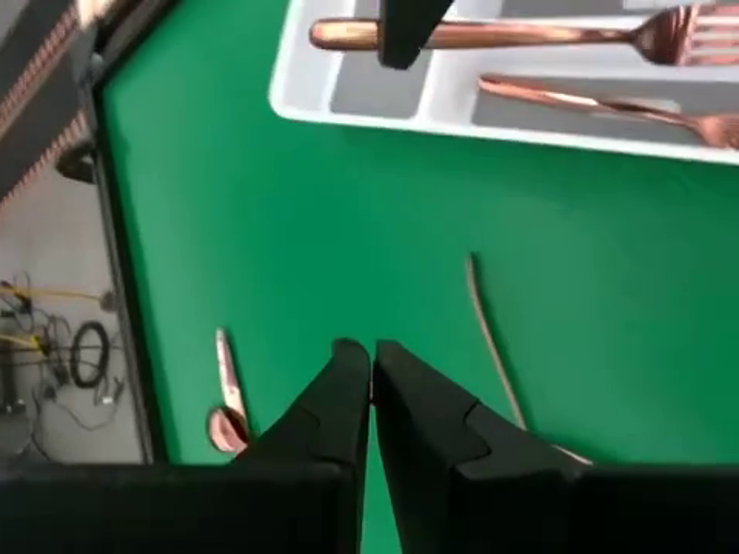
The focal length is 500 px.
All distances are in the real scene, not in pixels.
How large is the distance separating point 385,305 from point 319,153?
0.133 meters

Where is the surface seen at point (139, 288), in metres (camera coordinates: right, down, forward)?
(-0.243, 0.012, 0.505)

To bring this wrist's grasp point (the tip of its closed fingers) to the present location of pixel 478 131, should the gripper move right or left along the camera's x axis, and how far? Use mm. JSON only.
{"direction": "right", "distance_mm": 57}

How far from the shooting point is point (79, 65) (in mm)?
573

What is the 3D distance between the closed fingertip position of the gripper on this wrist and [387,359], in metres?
0.014

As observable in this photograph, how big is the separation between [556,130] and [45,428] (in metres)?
2.688

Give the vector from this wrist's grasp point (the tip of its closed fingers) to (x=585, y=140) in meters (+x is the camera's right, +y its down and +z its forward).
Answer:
(0.103, -0.085, 0.139)

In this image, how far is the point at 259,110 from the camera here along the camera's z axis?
1.402 feet

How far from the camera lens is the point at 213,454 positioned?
16.93 inches

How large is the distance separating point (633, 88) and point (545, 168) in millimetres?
57

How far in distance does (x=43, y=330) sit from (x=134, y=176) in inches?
89.33

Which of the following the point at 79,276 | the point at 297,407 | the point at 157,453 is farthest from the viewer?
the point at 79,276

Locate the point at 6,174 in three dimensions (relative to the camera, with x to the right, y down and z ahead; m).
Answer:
(-2.088, -0.590, 2.680)

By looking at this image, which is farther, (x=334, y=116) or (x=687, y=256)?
(x=334, y=116)

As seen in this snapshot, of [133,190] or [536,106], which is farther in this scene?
[133,190]

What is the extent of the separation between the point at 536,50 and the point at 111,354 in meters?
2.111

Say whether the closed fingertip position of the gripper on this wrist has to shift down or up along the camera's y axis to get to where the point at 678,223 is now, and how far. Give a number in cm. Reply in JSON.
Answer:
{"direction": "up", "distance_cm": 4.7}

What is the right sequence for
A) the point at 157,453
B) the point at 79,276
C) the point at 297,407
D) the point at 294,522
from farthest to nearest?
the point at 79,276, the point at 157,453, the point at 297,407, the point at 294,522

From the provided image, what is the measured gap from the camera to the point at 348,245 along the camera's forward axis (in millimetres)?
368

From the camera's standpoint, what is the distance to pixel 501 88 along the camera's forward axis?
30.4cm

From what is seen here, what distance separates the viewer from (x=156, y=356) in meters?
0.483

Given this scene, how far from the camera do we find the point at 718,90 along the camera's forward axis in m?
0.250

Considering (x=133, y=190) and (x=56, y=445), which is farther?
(x=56, y=445)

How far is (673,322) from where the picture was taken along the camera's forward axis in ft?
0.852

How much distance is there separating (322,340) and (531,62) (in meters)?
0.229

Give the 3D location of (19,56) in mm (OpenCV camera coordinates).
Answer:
(-2012, -1271, 2682)

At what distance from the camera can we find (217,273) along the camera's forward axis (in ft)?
1.449
